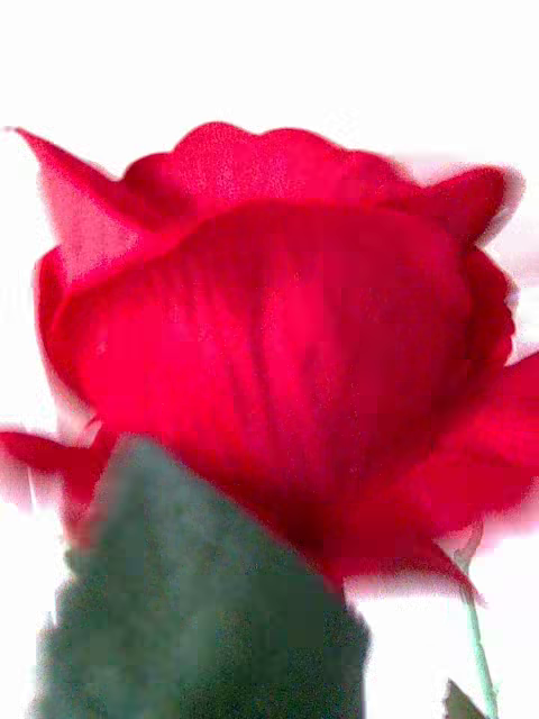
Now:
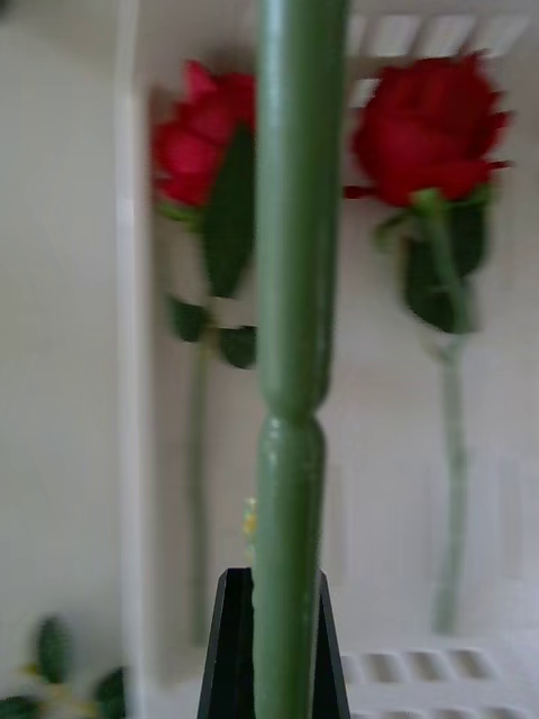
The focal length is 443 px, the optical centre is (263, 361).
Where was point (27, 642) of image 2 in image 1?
out of view
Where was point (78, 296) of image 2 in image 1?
out of view
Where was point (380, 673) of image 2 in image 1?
out of view
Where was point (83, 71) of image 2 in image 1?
out of view
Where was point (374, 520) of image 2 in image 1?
out of view
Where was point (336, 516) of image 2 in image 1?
out of view
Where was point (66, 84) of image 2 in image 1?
out of view
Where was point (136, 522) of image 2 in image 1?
out of view
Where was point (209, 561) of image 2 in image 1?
out of view
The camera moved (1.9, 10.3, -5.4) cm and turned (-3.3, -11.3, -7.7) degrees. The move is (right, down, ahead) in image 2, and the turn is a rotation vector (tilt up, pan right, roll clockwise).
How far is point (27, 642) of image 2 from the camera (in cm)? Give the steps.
In image 1: out of view, so can't triangulate
Depth by eye: about 26.4 cm
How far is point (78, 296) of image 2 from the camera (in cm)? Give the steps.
In image 1: out of view, so can't triangulate
Depth by eye: about 26.9 cm
